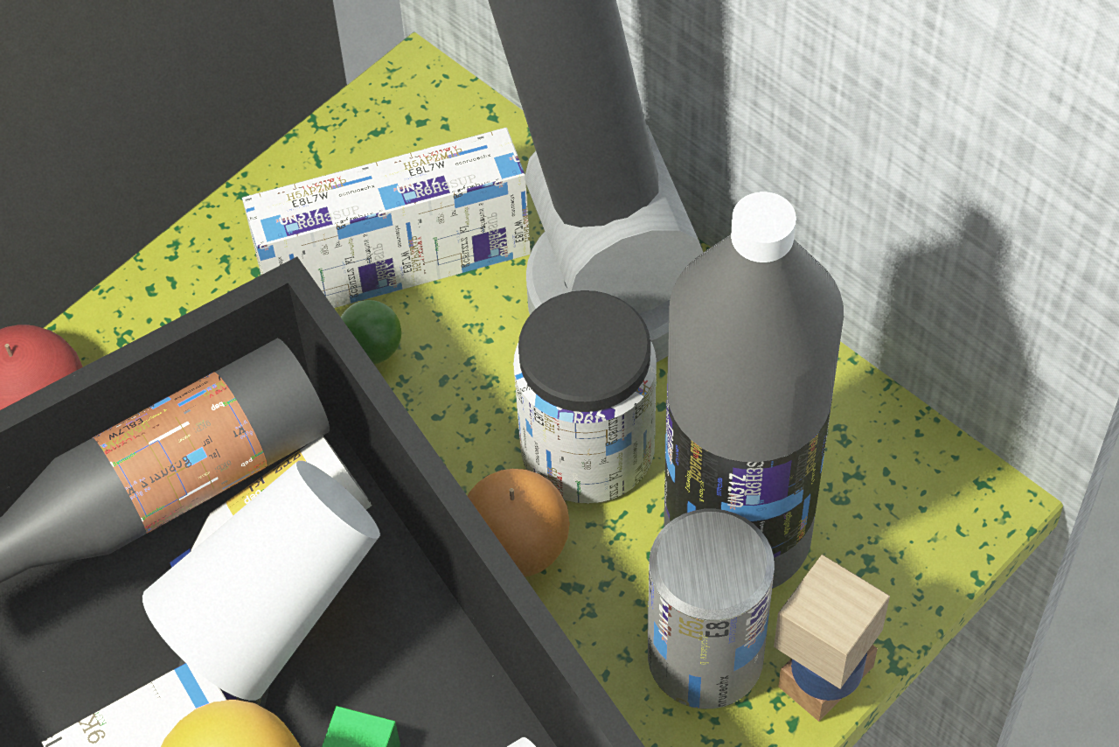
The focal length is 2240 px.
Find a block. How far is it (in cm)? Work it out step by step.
Location: (830, 621)
Endpoints: (802, 665), (858, 577)
Size in the image = √((858 - 802)² + (665 - 577)²) = 104 px
Actual size ≈ 5.8 cm
Distance = focal length · actual size / size in the image = 2240 · 5.8 / 104 = 124.9 cm
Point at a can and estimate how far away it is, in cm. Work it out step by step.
Location: (708, 607)
Endpoints: (649, 608), (768, 610)
Size in the image = √((768 - 649)² + (610 - 608)²) = 119 px
Actual size ≈ 6.4 cm
Distance = focal length · actual size / size in the image = 2240 · 6.4 / 119 = 120.5 cm
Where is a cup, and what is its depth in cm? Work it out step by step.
Location: (261, 580)
Endpoints: (185, 661), (351, 495)
Size in the image = √((351 - 185)² + (661 - 495)²) = 235 px
Actual size ≈ 12.5 cm
Distance = focal length · actual size / size in the image = 2240 · 12.5 / 235 = 119.1 cm
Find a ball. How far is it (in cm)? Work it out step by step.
Location: (374, 328)
Endpoints: (358, 301), (394, 352)
Size in the image = √((394 - 358)² + (352 - 301)²) = 62 px
Actual size ≈ 3.8 cm
Distance = focal length · actual size / size in the image = 2240 · 3.8 / 62 = 137.3 cm
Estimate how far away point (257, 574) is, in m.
1.16
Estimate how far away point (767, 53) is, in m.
1.24
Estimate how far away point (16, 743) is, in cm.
126.4
